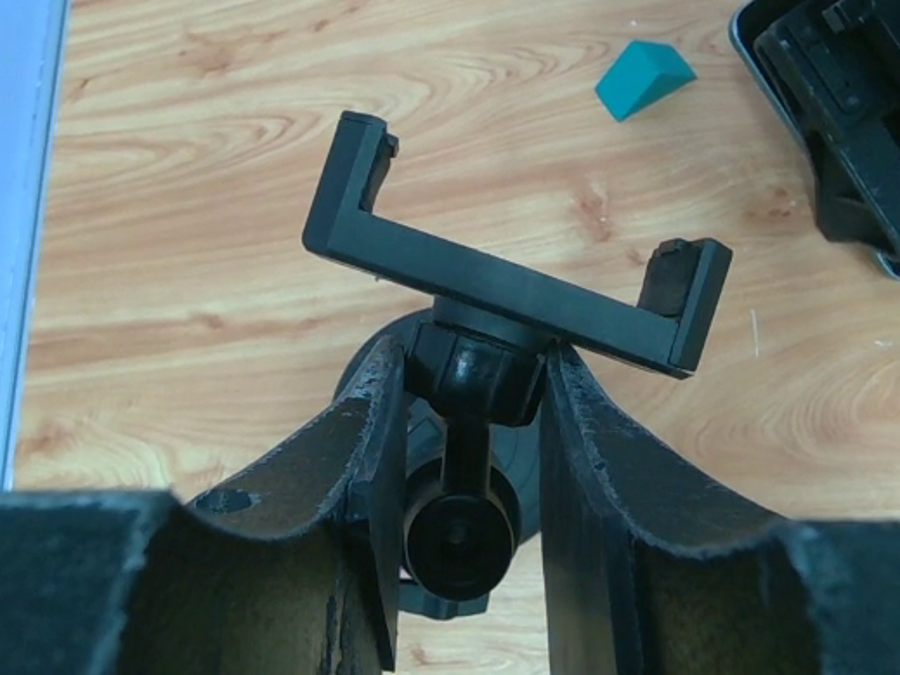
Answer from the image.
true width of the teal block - 32mm
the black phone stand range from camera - 126mm
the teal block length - 48mm
